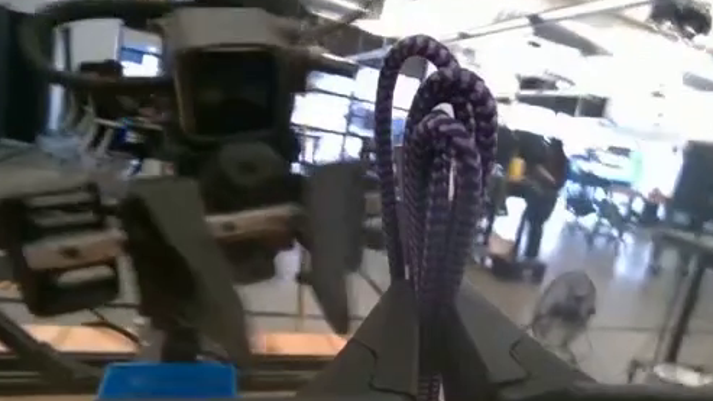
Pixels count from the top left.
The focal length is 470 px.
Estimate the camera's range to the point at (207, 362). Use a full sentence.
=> From the viewpoint of this photo, the point at (207, 362) is 64.6 cm away.
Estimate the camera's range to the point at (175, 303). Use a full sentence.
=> From the viewpoint of this photo, the point at (175, 303) is 19.6 cm away.
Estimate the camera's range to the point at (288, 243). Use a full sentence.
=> From the viewpoint of this photo, the point at (288, 243) is 23.1 cm away.
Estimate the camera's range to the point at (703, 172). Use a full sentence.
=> From the viewpoint of this photo, the point at (703, 172) is 251.1 cm away.
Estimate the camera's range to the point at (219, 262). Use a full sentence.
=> From the viewpoint of this photo, the point at (219, 262) is 17.6 cm away.
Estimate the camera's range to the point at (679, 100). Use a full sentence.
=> From the viewpoint of this photo, the point at (679, 100) is 398.7 cm away.
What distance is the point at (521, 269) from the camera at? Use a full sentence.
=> From where the picture was taken, the point at (521, 269) is about 451.5 cm away.
